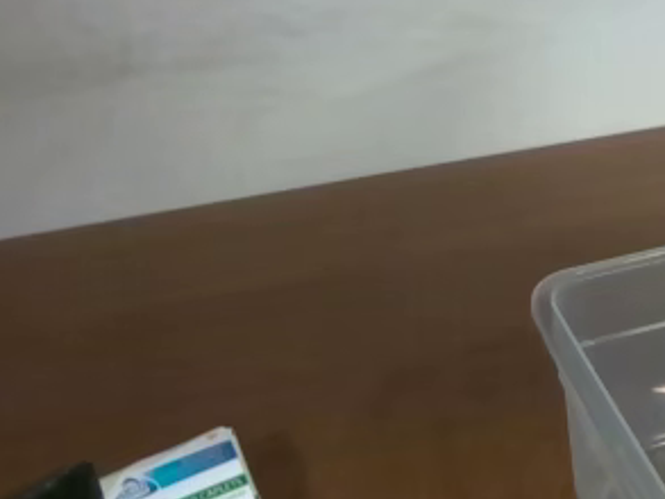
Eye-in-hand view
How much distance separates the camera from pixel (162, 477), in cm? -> 31.9 cm
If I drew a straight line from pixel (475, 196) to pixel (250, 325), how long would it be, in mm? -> 204 mm
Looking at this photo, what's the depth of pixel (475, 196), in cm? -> 56.0 cm
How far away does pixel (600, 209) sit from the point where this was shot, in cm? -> 50.1 cm
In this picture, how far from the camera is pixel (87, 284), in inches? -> 21.8 in
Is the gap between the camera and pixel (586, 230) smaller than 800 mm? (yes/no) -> yes
